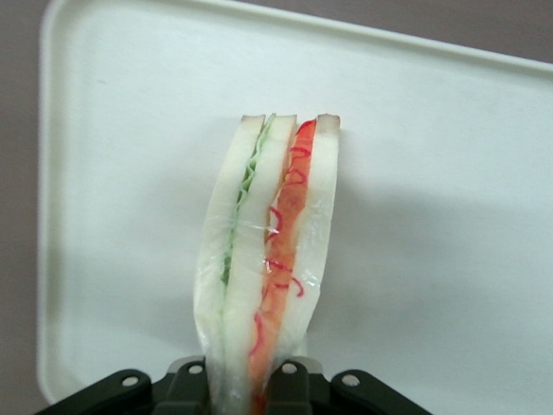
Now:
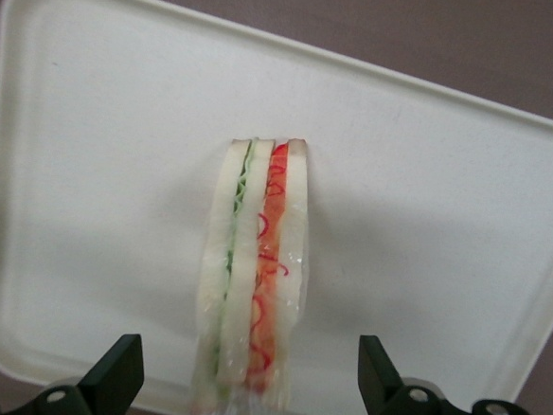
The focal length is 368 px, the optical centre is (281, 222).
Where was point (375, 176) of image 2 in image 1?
[471, 177]
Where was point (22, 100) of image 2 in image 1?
[70, 125]
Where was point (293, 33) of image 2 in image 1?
[369, 20]
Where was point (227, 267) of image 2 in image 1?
moved
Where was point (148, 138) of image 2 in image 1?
[208, 155]
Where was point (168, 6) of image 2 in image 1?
[224, 3]
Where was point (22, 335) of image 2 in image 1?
[84, 377]
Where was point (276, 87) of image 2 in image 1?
[353, 84]
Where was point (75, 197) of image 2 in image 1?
[131, 226]
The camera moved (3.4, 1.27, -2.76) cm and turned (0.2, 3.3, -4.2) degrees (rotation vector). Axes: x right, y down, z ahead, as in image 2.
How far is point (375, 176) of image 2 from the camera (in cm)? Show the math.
Match in image 1: (471, 177)
Lens distortion: small
With the camera's turn undone = (471, 177) rotated by (-0.2, -3.3, 4.2) degrees = (447, 192)
Disparity in x = 447 − 375 = 72 px
Pixels from centre = 447 − 281 = 166 px
Depth = (focal length × move right − pixels from centre × move ahead) ÷ disparity = (368 × 3.4 − 166 × (-2.76)) ÷ 72 = (1251.2 − (-458.16)) ÷ 72 = 1709.36 ÷ 72 = 23.7 cm
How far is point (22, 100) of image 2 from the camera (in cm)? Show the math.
Match in image 1: (70, 125)
Lens distortion: small
With the camera's turn undone = (70, 125) rotated by (-0.2, -3.3, 4.2) degrees = (49, 106)
Disparity in x = 49 − 22 = 27 px
Pixels from centre = 49 − 281 = -232 px
Depth = (focal length × move right − pixels from centre × move ahead) ÷ disparity = (368 × 3.4 − (-232) × (-2.76)) ÷ 27 = (1251.2 − 640.32) ÷ 27 = 610.88 ÷ 27 = 22.6 cm
